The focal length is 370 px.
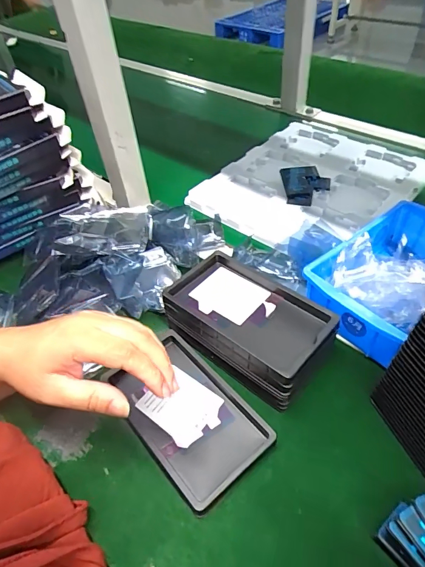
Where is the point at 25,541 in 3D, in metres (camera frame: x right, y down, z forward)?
(-0.118, 0.162, 0.234)

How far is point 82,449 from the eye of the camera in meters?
0.347

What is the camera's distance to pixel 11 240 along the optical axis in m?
0.517

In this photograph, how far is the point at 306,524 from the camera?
0.975 feet

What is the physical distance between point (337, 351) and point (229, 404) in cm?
13.3

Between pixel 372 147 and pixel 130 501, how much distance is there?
66.9 cm

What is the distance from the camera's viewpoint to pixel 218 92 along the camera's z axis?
3.035 feet

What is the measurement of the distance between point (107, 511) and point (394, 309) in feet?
1.139

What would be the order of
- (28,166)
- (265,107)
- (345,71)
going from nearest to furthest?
(28,166)
(265,107)
(345,71)

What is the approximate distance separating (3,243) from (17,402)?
0.795 ft

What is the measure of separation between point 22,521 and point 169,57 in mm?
1226

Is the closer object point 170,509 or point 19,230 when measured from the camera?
point 170,509

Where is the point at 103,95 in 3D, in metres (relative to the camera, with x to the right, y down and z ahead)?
(-0.134, -0.233, 0.460)

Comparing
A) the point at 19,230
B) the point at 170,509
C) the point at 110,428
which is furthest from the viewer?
the point at 19,230

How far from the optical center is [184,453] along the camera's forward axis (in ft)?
1.091

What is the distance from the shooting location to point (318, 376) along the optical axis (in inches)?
14.97

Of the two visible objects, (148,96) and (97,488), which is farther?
(148,96)

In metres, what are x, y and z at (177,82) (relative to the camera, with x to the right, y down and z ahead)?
(-0.096, -0.552, 1.025)

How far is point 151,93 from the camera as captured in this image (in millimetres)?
1003

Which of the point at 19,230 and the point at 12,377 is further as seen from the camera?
the point at 19,230

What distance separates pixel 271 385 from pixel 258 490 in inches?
3.37

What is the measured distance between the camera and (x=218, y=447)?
0.333 meters

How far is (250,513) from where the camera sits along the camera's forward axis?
0.302 metres
